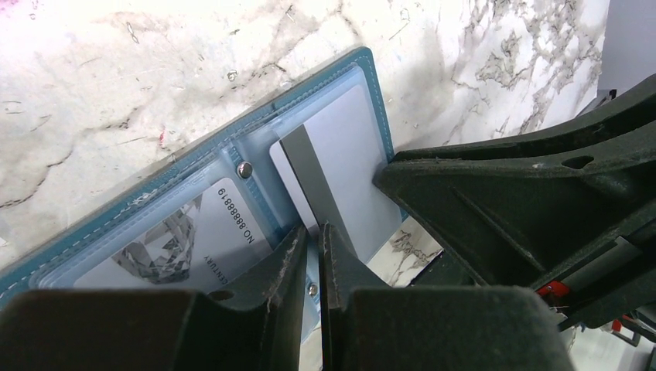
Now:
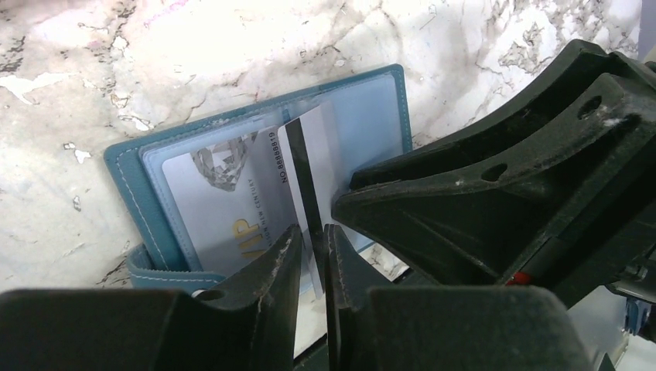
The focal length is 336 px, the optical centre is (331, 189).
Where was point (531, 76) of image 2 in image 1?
[509, 90]
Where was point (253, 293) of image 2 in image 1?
on the gripper
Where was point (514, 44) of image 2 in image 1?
[491, 55]
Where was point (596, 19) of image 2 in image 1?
[568, 27]
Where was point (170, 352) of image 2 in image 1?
on the gripper
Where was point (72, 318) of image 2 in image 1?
on the gripper
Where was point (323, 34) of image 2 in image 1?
[262, 48]
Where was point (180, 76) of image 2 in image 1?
[20, 118]
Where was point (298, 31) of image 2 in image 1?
[223, 44]
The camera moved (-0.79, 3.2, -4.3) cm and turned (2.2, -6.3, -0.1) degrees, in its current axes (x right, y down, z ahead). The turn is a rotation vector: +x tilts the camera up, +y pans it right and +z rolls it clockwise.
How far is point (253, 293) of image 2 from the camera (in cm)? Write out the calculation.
Match in image 1: it moves with the camera, so can't triangulate
Depth: about 7.5 cm
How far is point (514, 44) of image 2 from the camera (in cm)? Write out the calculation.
Match in image 1: (491, 55)
Lens distortion: small
Corrected for the turn = (491, 55) rotated by (-2.2, 6.3, 0.1) degrees = (536, 62)
Shift in x = 536 - 514 = 22 px
Pixels from centre = 536 - 331 = 205 px
Depth = (focal length * move right - pixels from centre * move ahead) / shift = (336 * (-0.79) - 205 * (-4.3)) / 22 = (-265.44 - (-881.5)) / 22 = 616.06 / 22 = 28.0 cm
